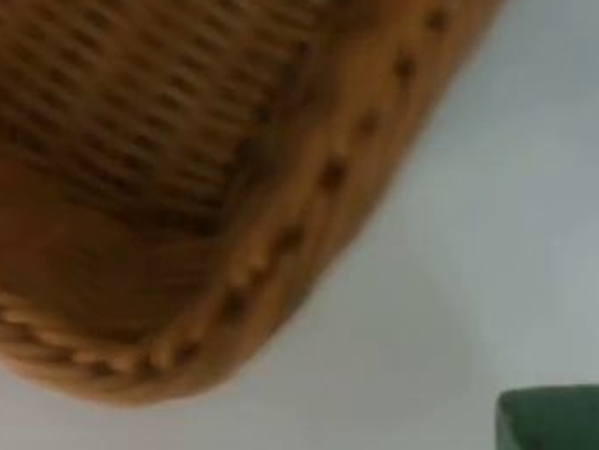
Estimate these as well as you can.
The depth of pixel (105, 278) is 223 millimeters.
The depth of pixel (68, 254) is 228 millimeters.
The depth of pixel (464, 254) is 255 millimeters.
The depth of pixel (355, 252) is 257 millimeters.
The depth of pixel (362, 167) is 194 millimeters.
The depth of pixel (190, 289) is 209 millimeters.
